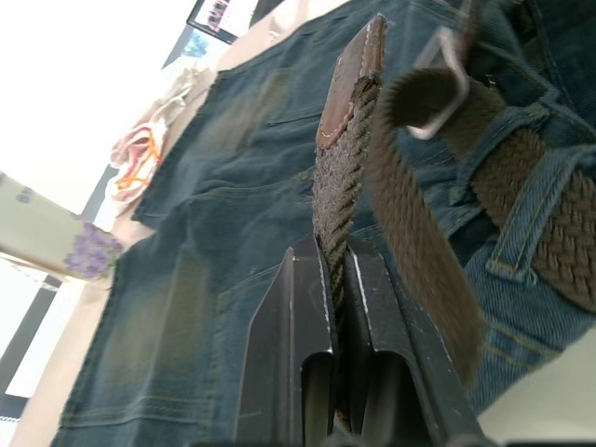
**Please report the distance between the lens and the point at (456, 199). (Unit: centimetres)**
About 17.5 cm from the camera.

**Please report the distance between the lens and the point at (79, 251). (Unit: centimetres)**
About 42.9 cm from the camera.

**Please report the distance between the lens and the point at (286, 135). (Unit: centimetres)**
About 33.7 cm from the camera.

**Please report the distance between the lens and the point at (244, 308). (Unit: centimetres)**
About 26.3 cm from the camera.

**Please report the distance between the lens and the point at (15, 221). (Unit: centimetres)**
About 38.7 cm from the camera.

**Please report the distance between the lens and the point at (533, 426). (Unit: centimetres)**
About 12.9 cm from the camera.

